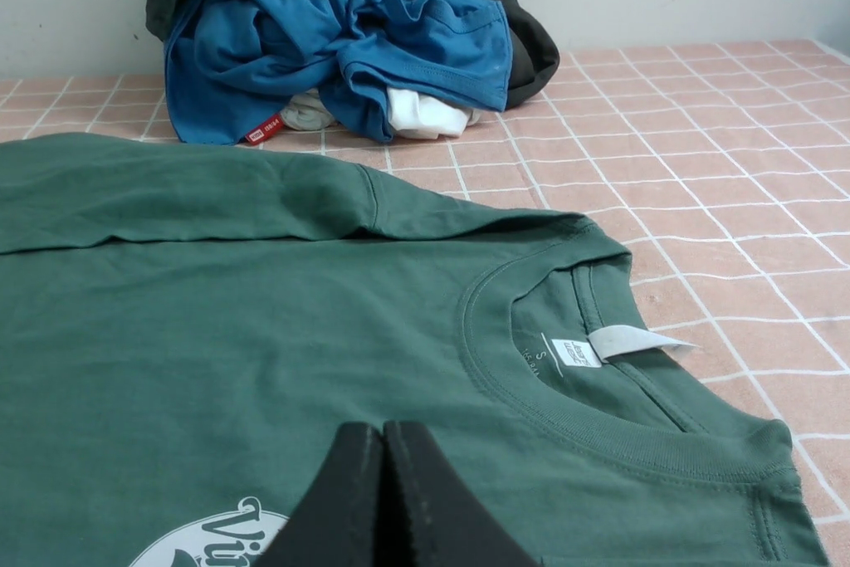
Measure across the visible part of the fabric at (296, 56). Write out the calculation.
True size ≈ 26.3 cm
Endpoints: (165, 56), (510, 56)
Size in pixels = 510 - 165 = 345 px
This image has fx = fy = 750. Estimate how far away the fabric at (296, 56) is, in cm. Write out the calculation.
Distance from the camera = focal length × true size / size in pixels = 750 × 26.3 / 345 = 57.2 cm
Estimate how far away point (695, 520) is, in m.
0.279
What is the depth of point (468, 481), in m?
0.299
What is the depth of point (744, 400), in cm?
33.3
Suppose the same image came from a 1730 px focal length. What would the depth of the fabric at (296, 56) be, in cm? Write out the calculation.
Distance from the camera = focal length × true size / size in pixels = 1730 × 26.3 / 345 = 131.9 cm
